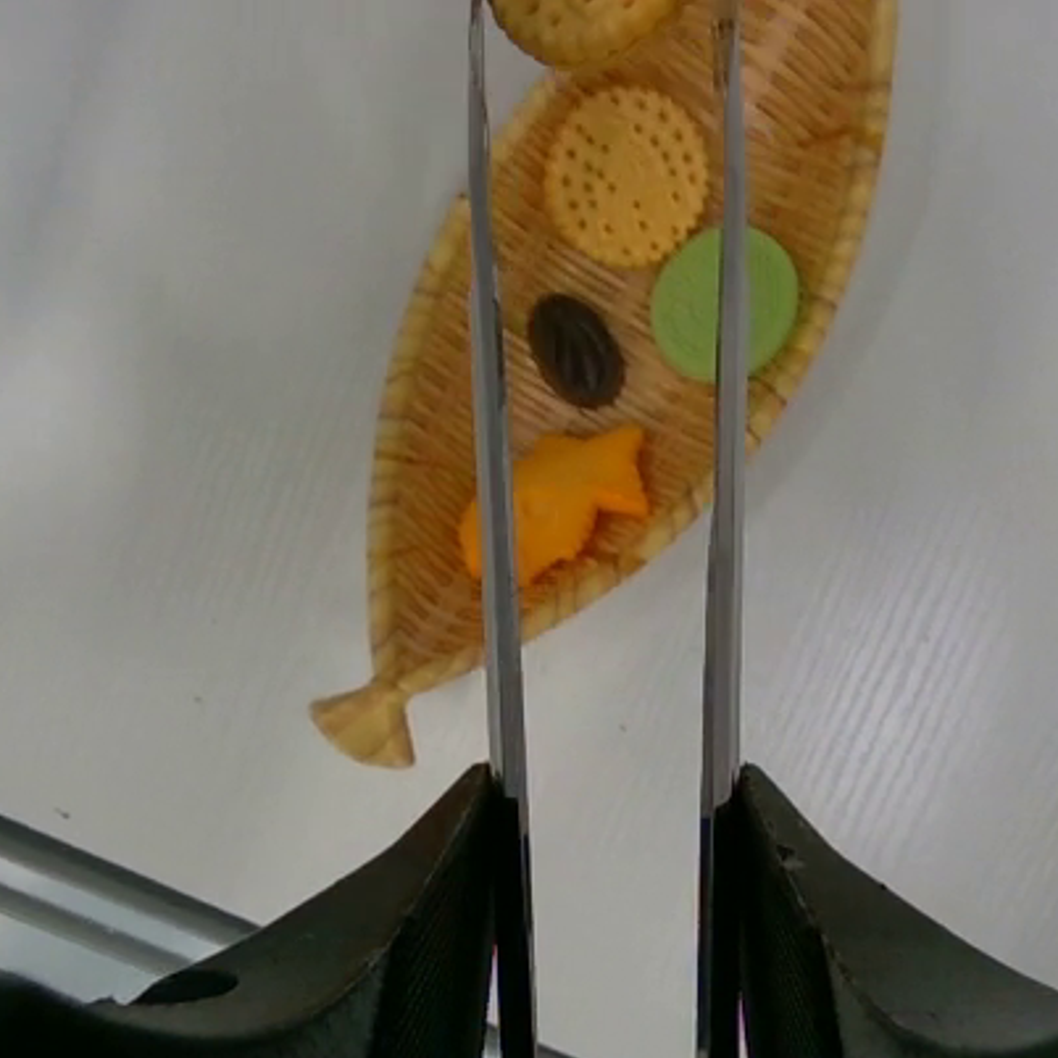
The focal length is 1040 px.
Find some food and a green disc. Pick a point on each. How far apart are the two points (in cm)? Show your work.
Food: pixel (625, 172), depth ≈ 28.3 cm
Green disc: pixel (769, 298), depth ≈ 28.5 cm
Difference in the image plane ≈ 5.3 cm
Depth difference = 28.5 - 28.3 = 0.2 cm
Total distance = √(difference in the image plane² + depth difference²) = √(5.3² + 0.2²) = 5.3 cm
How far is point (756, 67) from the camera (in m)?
0.29
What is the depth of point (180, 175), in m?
0.31
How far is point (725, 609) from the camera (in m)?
0.33
